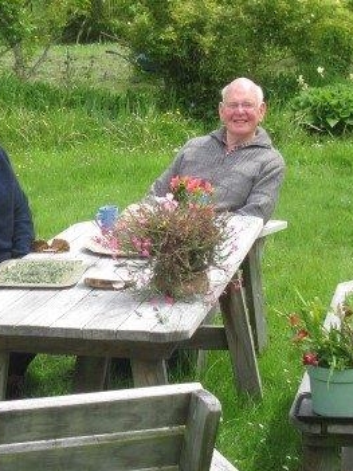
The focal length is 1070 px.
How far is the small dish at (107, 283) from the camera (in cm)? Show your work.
Edges: (83, 281), (131, 285)
Actual size ≈ 19.6 cm
Apparent size = sqrt((131 - 83)^2 + (285 - 281)^2) = 48 px
Depth = focal length * actual size / apparent size = 1070 * 19.6 / 48 = 436.9 cm
